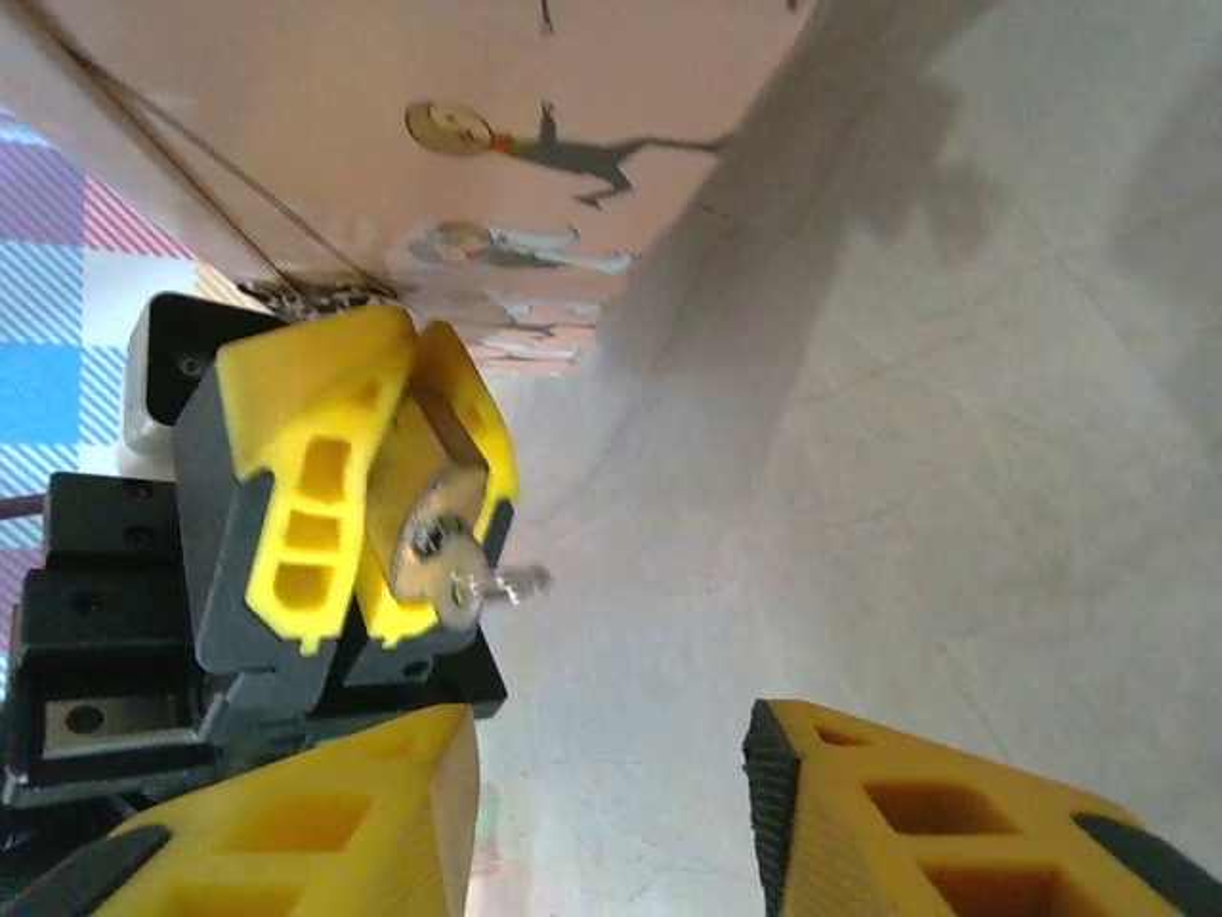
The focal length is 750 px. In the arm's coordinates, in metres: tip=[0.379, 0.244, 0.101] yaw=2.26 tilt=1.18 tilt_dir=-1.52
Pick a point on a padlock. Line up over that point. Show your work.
Padlock: at (436, 520)
Where the gripper would land: (1049, 682)
Gap right in the picture ≈ -0.039 m
Gap up in the picture ≈ 0.030 m
Picture right, in the arm's axes = (cos(yaw), sin(yaw)) = (cos(2.26), sin(2.26)) = (-0.636, 0.772)
Picture up, in the arm's axes = (-sin(yaw), cos(yaw)) = (-0.772, -0.636)
Move = gap right × picture right + gap up × picture up = -0.039 × (-0.636, 0.772) + 0.030 × (-0.772, -0.636) = (0.002, -0.049) m
Target = tip + move = (0.379, 0.244) + (0.002, -0.049) = (0.381, 0.195) m
Distance to move = √(0.002² + (-0.049)²) = 0.049 m
Already lined up (within 0.02 m)? 0.049 ≥ 0.02, so no
